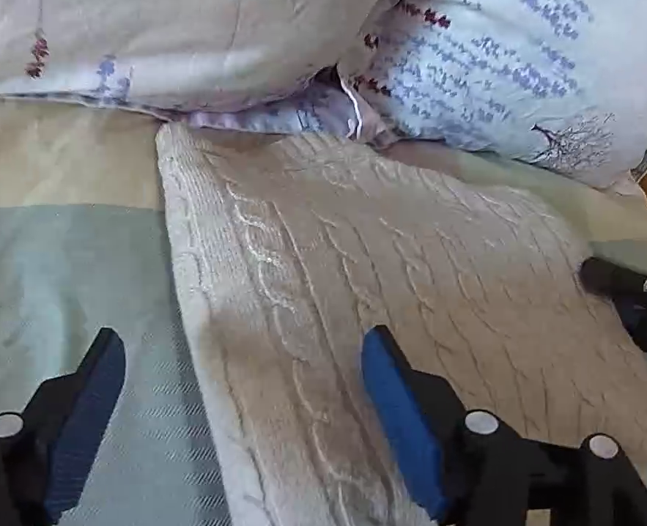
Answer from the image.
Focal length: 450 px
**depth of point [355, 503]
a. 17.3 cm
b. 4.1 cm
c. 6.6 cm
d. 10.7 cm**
d

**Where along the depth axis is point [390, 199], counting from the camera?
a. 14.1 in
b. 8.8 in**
b

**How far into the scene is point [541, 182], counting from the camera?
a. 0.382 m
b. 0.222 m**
a

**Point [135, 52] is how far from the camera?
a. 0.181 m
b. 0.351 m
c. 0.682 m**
a

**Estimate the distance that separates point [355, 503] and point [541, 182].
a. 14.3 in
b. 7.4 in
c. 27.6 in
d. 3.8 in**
a

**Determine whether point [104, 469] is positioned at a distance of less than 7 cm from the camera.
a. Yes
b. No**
b

